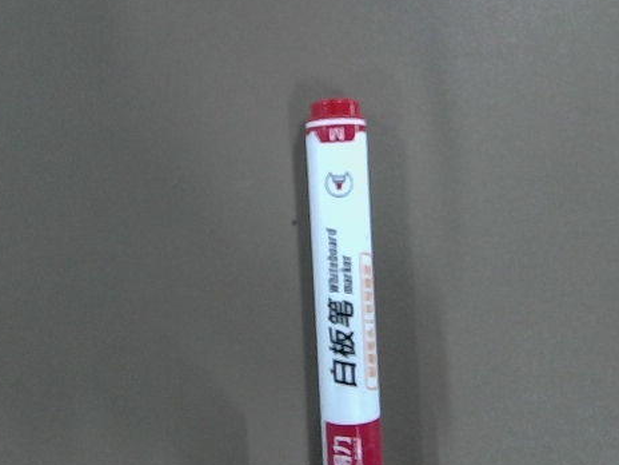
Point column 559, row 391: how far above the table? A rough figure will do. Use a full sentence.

Relative to the table, the height of point column 559, row 391 is 0 cm.

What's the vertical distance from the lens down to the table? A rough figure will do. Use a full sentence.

The camera is 17 cm above the table.

